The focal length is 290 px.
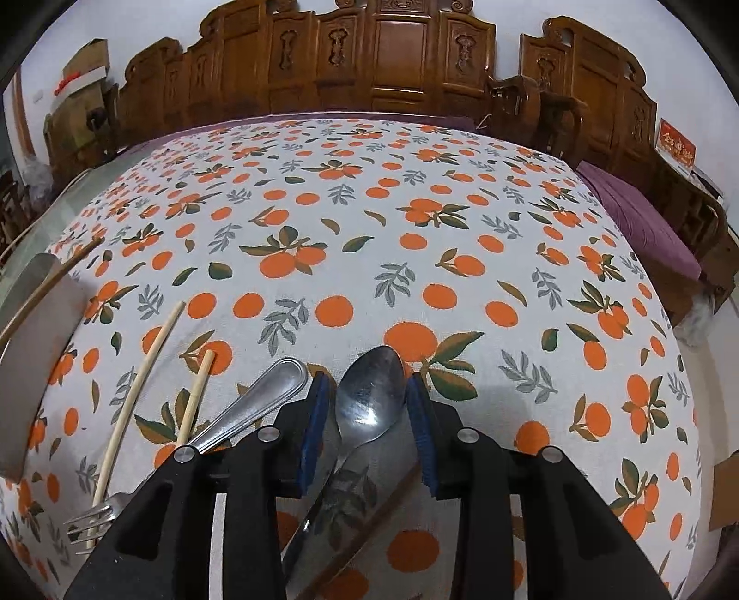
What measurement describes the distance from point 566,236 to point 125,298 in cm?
38.7

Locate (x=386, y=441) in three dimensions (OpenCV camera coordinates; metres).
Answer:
(0.008, 0.056, 0.114)

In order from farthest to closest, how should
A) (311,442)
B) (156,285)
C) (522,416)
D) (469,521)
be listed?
(156,285), (522,416), (311,442), (469,521)

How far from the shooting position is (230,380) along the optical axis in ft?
0.42

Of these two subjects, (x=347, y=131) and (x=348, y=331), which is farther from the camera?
(x=347, y=131)

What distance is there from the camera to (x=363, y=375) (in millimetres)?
116

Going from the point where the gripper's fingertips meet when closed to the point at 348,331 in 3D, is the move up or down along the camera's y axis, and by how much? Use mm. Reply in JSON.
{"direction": "up", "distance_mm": 26}

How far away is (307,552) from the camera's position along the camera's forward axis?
0.268 feet

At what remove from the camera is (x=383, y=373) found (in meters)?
0.12

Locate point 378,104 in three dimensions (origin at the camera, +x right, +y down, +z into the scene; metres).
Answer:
(0.040, -0.782, 0.868)

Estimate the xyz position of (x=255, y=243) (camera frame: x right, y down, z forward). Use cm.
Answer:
(-8.4, -5.1, 19.7)

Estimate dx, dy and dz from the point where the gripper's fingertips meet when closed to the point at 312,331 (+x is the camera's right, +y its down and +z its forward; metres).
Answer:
(-0.031, -0.026, 0.020)

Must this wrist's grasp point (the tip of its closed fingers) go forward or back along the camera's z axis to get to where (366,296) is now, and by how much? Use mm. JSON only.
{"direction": "forward", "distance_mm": 35}

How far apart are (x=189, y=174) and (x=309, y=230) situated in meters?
0.26

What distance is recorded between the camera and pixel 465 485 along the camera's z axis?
0.205 ft

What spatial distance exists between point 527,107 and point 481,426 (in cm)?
56.9

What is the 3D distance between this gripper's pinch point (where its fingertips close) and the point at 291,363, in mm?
41

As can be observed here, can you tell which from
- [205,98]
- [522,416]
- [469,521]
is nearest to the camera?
[469,521]

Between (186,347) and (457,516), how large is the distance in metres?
0.16

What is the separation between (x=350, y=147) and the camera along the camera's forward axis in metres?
0.32

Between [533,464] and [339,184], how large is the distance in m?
0.26

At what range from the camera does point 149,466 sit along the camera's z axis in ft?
0.31

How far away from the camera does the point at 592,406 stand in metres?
0.12

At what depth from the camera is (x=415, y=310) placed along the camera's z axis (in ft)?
0.52

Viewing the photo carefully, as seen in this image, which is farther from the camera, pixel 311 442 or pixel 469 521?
pixel 311 442

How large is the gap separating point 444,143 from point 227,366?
0.39 metres

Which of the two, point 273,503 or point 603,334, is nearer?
point 273,503
